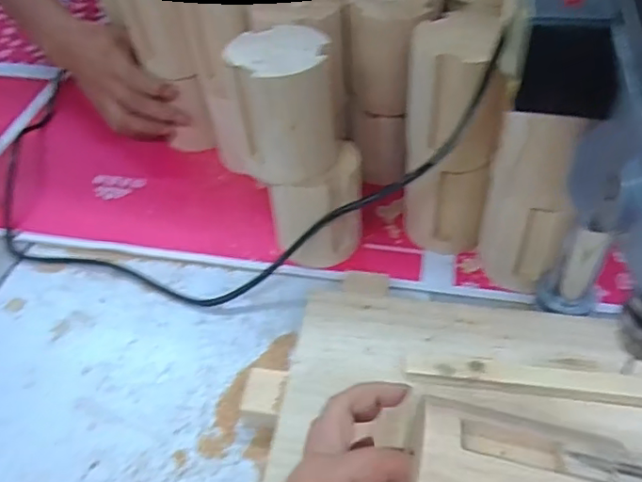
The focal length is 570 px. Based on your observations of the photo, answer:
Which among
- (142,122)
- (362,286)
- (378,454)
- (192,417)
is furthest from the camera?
(142,122)

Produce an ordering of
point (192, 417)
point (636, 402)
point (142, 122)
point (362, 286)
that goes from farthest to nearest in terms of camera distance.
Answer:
point (142, 122) > point (362, 286) > point (192, 417) > point (636, 402)

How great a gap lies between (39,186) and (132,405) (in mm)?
311

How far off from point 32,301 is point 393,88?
38.5 centimetres

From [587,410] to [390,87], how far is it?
11.93 inches

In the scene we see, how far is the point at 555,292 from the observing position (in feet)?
1.472

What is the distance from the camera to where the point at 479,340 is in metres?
0.431

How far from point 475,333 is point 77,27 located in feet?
1.746

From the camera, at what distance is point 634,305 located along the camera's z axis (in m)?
0.259

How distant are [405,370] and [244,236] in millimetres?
236

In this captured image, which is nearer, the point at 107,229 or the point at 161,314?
the point at 161,314

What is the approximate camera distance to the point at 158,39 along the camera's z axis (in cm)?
56.6

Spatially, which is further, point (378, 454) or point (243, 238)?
point (243, 238)

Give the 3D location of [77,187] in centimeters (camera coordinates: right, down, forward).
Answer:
(-27.1, -5.9, 63.3)

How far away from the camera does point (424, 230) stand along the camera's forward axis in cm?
52.9

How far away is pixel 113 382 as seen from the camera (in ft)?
1.532

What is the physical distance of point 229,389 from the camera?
0.452 meters

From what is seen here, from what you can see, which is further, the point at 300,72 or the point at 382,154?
the point at 382,154

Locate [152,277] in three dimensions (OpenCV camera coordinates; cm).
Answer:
(-16.0, 3.5, 54.2)

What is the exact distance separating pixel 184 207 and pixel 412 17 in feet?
1.005

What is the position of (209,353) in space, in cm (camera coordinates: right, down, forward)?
(-9.4, 9.5, 47.8)

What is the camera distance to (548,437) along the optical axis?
0.278m

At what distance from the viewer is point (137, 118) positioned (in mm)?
630
